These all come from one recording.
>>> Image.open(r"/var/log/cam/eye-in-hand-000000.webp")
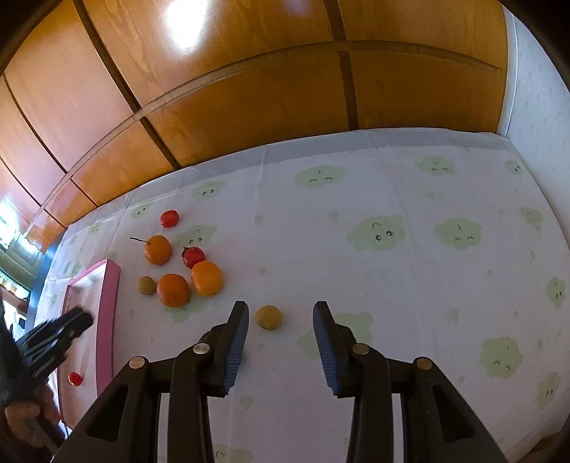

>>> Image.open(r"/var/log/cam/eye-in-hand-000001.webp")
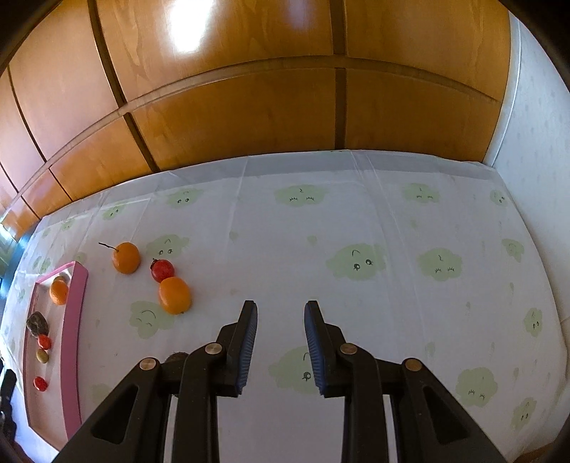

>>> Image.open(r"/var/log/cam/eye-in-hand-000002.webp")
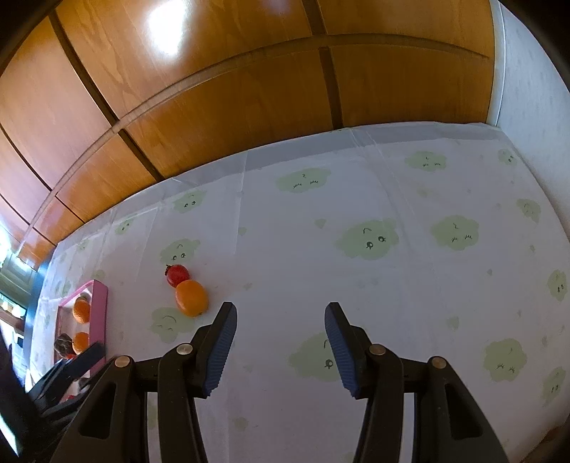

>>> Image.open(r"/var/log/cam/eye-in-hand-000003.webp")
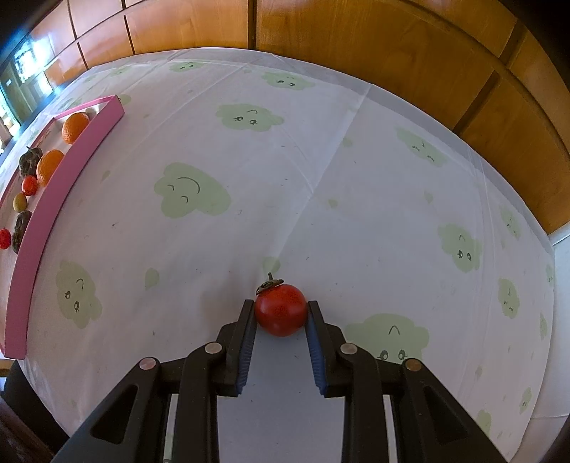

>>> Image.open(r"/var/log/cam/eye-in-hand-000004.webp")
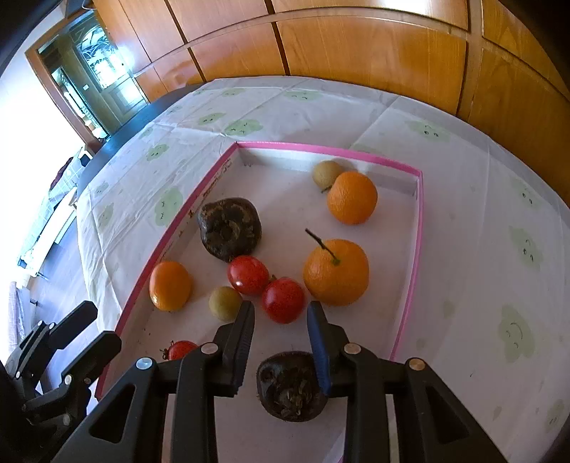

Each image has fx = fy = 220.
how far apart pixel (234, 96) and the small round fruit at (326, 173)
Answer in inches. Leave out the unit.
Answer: 13.4
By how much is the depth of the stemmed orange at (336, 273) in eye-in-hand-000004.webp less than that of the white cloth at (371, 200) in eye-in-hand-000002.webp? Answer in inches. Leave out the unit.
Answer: 4.5
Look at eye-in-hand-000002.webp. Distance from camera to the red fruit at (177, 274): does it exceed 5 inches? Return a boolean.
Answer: true
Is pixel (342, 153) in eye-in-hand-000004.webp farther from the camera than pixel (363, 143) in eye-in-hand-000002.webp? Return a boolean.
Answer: false
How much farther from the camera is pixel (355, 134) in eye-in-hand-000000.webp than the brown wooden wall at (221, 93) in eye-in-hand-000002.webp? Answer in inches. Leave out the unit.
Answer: 1.9
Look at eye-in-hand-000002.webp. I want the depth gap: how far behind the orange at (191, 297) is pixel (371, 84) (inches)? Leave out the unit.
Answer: 2.3
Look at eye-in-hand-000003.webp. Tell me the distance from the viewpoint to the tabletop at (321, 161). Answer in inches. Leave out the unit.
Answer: 6.5
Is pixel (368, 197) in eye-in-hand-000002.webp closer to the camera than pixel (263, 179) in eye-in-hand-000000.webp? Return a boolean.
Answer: true
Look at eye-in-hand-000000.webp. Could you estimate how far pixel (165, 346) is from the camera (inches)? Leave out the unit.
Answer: 8.3
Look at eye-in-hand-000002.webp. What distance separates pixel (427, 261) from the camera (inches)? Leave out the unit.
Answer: 7.0
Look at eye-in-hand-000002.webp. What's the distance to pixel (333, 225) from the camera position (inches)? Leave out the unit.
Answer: 8.9
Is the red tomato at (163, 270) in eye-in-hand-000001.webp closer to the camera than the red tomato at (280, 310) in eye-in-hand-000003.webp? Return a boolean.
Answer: false
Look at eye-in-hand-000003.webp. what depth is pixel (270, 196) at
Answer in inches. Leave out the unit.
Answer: 5.9
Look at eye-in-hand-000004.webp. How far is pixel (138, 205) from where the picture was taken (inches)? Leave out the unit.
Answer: 10.1
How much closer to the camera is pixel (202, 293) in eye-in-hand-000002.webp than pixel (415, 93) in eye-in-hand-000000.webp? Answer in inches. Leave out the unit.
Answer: 1.9
